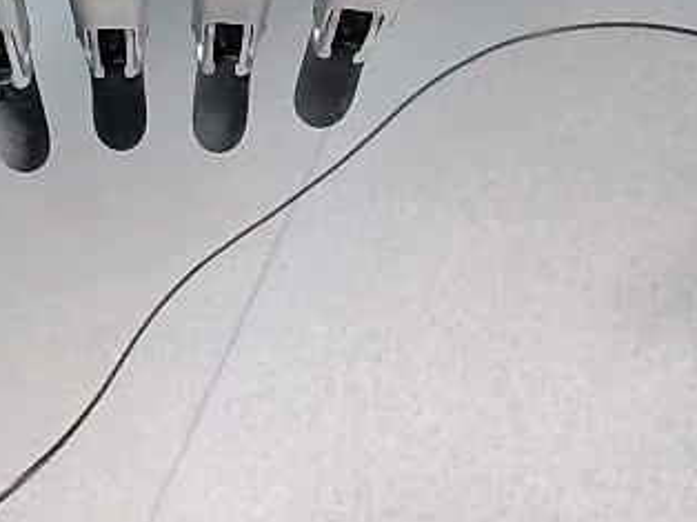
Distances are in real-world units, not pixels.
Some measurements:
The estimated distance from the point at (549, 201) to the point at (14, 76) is 622 mm.
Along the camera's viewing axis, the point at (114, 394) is 674 mm out.
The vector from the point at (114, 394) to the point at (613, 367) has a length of 433 mm.
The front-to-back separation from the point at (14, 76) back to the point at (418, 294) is 536 mm.
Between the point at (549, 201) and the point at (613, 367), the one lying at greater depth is the point at (549, 201).
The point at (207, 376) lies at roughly 663 mm from the camera.
